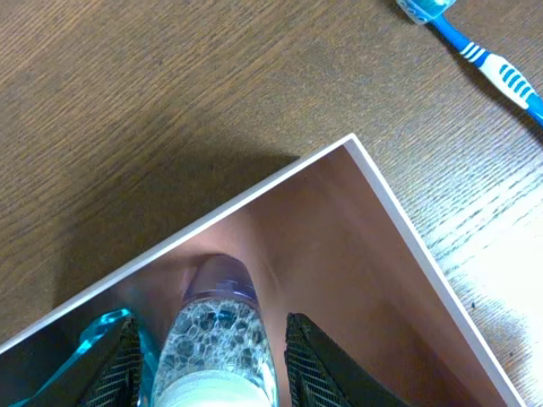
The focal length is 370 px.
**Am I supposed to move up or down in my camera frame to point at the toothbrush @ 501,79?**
Up.

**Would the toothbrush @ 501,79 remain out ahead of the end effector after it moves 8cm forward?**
Yes.

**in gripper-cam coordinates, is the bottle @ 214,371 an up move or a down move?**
Down.

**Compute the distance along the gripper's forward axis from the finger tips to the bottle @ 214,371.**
0.8cm.

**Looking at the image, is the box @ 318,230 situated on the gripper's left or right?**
Right.

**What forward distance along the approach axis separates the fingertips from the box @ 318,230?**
13.0cm.

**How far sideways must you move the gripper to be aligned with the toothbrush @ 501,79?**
Right 16.8cm.

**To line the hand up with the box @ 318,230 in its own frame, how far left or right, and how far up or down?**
Right 6.4cm and down 4.5cm.

